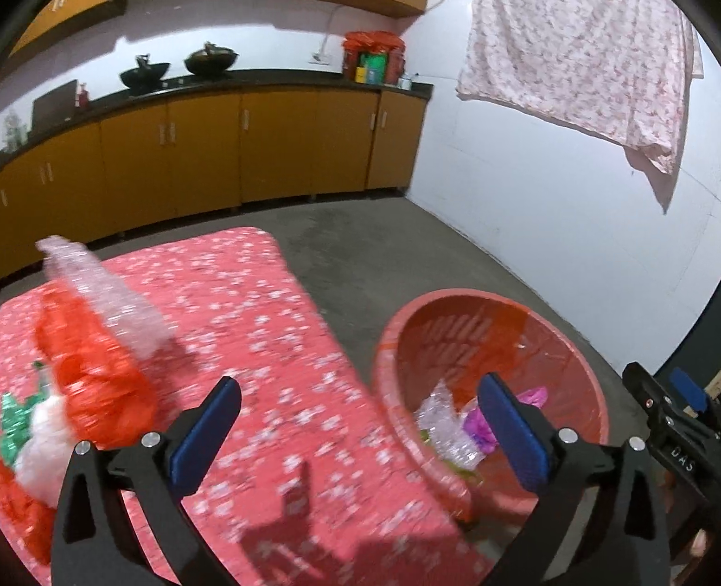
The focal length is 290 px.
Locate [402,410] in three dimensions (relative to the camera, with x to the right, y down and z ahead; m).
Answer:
(0.031, 0.087, 0.199)

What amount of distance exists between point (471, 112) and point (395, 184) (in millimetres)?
737

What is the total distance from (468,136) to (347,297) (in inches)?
45.14

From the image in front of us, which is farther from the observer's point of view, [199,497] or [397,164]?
[397,164]

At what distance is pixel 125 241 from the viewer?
1159mm

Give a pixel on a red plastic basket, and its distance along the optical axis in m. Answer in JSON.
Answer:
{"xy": [558, 372], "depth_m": 0.298}

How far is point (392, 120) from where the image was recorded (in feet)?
4.973

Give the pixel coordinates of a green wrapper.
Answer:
(11, 423)

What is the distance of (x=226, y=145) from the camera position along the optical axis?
1.188m

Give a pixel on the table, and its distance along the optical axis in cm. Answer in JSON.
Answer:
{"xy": [250, 295], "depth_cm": 28.5}

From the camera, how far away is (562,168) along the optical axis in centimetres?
95.5

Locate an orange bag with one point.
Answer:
(92, 379)

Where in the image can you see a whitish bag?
(44, 453)

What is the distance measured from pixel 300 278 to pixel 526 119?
1303mm

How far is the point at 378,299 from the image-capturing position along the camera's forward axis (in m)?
1.088

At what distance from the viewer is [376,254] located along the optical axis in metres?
1.331

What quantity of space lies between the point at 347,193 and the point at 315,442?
5.951ft

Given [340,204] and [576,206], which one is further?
[340,204]

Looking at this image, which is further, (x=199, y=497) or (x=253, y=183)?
(x=253, y=183)

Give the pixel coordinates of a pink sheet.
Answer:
(579, 63)

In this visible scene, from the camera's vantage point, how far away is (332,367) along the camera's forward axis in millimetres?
233

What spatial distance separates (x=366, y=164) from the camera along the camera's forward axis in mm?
1653

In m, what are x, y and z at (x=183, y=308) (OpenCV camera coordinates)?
(-0.184, 0.016, 0.257)
